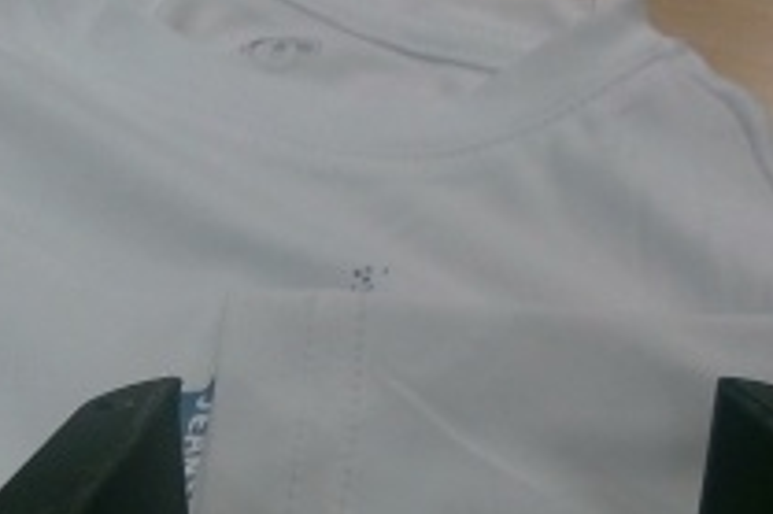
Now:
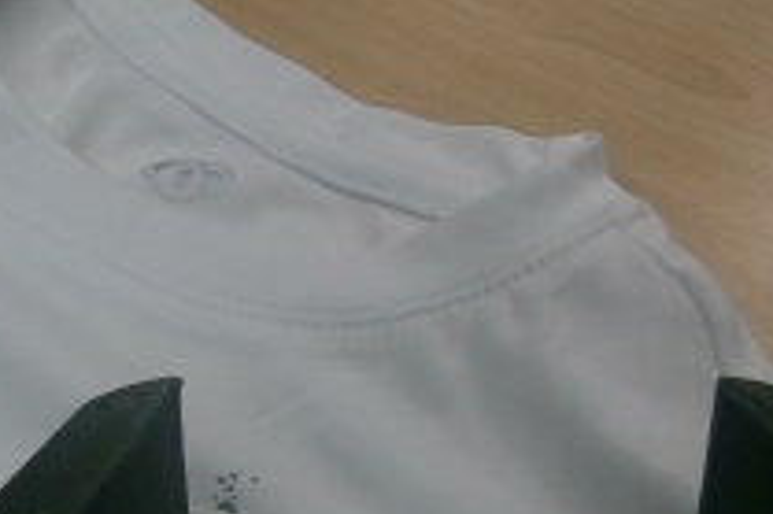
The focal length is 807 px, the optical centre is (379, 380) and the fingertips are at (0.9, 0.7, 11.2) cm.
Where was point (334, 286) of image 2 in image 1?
[423, 127]
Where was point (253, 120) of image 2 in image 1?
[329, 3]
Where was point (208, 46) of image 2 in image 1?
out of view
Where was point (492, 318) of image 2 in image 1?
[566, 138]
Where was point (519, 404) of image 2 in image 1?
[598, 203]
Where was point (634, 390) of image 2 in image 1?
[694, 183]
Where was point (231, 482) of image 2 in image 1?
[366, 274]
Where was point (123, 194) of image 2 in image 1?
[227, 66]
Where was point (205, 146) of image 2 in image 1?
[290, 26]
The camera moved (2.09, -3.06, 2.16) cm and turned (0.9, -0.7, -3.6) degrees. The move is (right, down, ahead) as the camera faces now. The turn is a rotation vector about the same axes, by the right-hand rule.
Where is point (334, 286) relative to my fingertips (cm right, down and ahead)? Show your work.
In image 1: (423, 127)
Lens distortion: small
Corrected for the turn = (423, 127) rotated by (-0.9, 0.7, 3.6) degrees = (448, 144)
Disparity in y = 144 - 286 = -142 px
Pixels from centre = 144 - 380 = -236 px
Depth = (focal length × move down - pixels from centre × move ahead) / disparity = (807 × (-3.06) - (-236) × 2.16) / (-142) = (-2469.42 - (-509.76)) / (-142) = -1959.66 / (-142) = 13.8 cm
Right of the camera = (x - centre x) × depth / focal length = (334 - 379) × 13.8 / 807 = -0.8 cm
Down from the camera = (y - centre y) × depth / focal length = (286 - 380) × 13.8 / 807 = -1.6 cm
Offset = (right, down, depth) - fingertips = (-0.8, -1.6, 13.8) - (0.9, 0.7, 11.2) = (-1.7, -2.3, 2.6) cm
Between the fingers? no
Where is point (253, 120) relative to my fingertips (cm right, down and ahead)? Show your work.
In image 1: (329, 3)
Lens distortion: small
Corrected for the turn = (329, 3) rotated by (-0.9, 0.7, 3.6) degrees = (362, 16)
Disparity in x = 362 - 253 = 109 px
Pixels from centre = 362 - 379 = -17 px
Depth = (focal length × move right - pixels from centre × move ahead) / disparity = (807 × 2.09 - (-17) × 2.16) / 109 = (1686.63 - (-36.72)) / 109 = 1723.35 / 109 = 15.8 cm
Right of the camera = (x - centre x) × depth / focal length = (253 - 379) × 15.8 / 807 = -2.5 cm
Down from the camera = (y - centre y) × depth / focal length = (120 - 380) × 15.8 / 807 = -5.1 cm
Offset = (right, down, depth) - fingertips = (-2.5, -5.1, 15.8) - (0.9, 0.7, 11.2) = (-3.4, -5.8, 4.6) cm
Between the fingers? no
